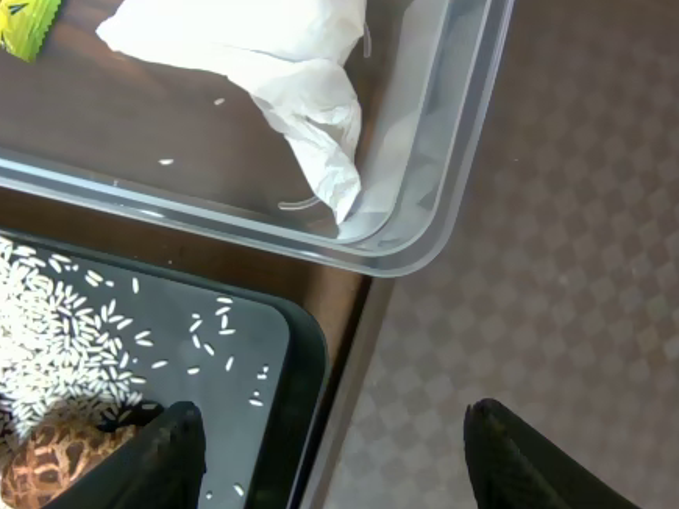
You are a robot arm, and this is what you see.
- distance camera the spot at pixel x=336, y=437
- It's 236 mm away.
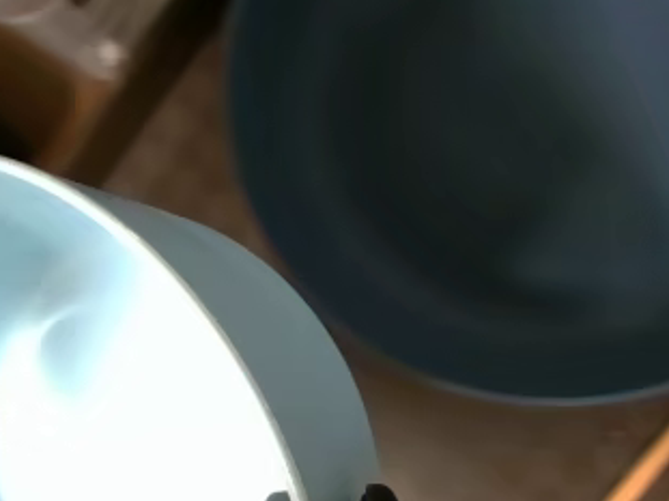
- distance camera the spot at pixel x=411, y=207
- It's 255 mm away.
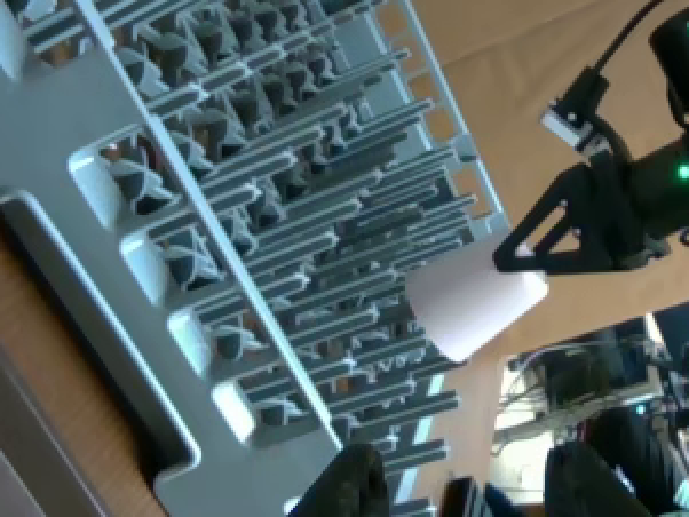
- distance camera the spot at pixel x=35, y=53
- It's 316 mm away.
